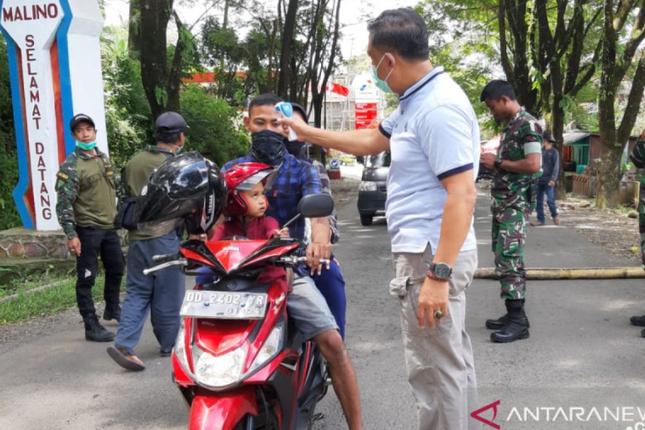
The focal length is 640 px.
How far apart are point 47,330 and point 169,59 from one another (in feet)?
38.4

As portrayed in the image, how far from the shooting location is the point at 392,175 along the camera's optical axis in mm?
2795

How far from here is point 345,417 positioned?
3.43 metres

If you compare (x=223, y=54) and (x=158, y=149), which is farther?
(x=223, y=54)

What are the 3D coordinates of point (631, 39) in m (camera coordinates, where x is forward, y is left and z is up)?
(15.43, -7.49, 4.26)

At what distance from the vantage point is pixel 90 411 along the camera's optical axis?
13.3 ft

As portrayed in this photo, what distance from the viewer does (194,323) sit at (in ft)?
8.81

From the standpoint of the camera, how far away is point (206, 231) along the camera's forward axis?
304cm

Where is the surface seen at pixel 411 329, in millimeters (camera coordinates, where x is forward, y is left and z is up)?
(2713, -380, -490)

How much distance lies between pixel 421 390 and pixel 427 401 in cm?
5

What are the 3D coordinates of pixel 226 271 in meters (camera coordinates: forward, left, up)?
(2.68, 0.40, -0.24)

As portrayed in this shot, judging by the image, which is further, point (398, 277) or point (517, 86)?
point (517, 86)

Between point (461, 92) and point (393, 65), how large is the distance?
31cm

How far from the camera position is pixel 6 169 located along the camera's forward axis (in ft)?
33.9

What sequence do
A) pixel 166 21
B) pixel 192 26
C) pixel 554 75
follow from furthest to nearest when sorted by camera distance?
1. pixel 192 26
2. pixel 554 75
3. pixel 166 21

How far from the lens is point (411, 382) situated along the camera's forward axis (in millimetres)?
2795

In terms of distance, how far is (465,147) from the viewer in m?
2.50

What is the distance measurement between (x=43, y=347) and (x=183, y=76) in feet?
38.5

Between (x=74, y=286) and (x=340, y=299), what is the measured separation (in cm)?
494

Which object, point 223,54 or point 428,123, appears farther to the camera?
point 223,54

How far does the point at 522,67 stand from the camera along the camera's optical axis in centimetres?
1950

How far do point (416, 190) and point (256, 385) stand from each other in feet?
3.44

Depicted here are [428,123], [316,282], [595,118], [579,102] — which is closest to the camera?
[428,123]
